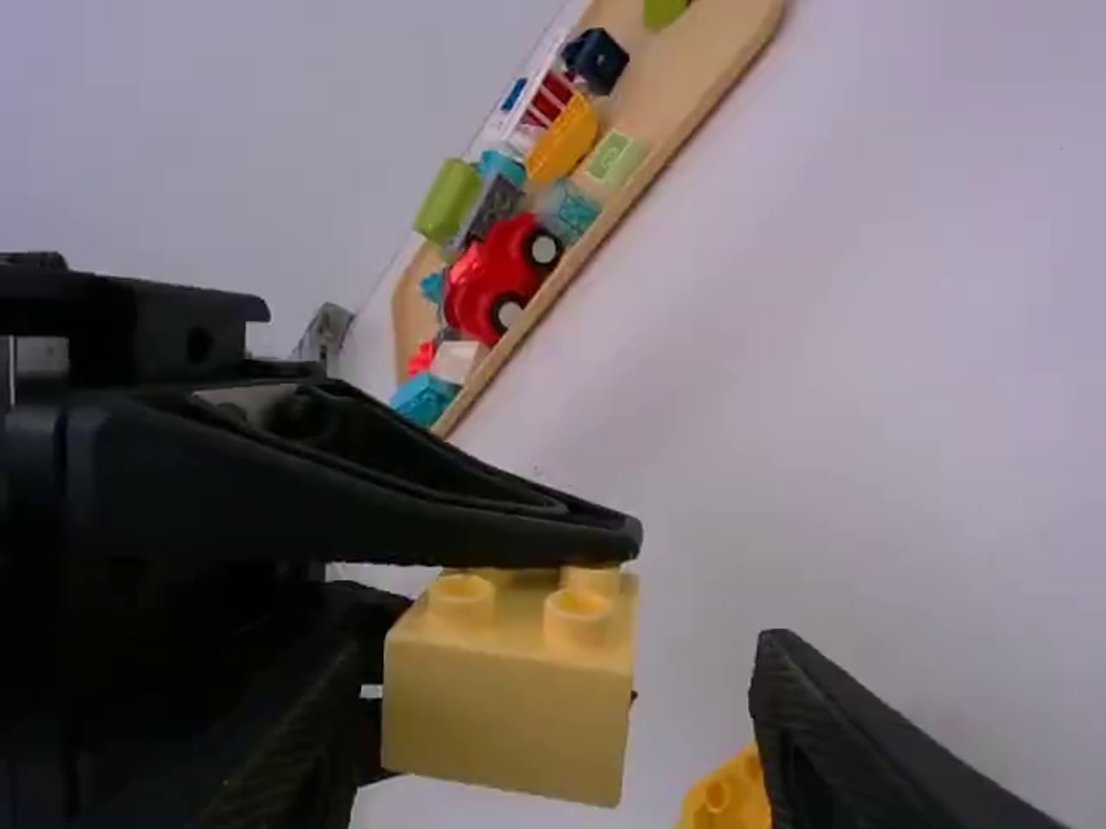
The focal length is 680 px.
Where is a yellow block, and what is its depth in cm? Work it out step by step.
Pixel: (505, 727)
Endpoints: (384, 674), (633, 688)
Size in pixels = sqrt((633 - 384)^2 + (688 - 674)^2) = 249 px
Actual size ≈ 3.2 cm
Distance from the camera = focal length * actual size / size in pixels = 680 * 3.2 / 249 = 8.7 cm
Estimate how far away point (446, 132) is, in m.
0.72
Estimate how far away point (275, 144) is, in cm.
69.8
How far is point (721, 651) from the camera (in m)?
0.24
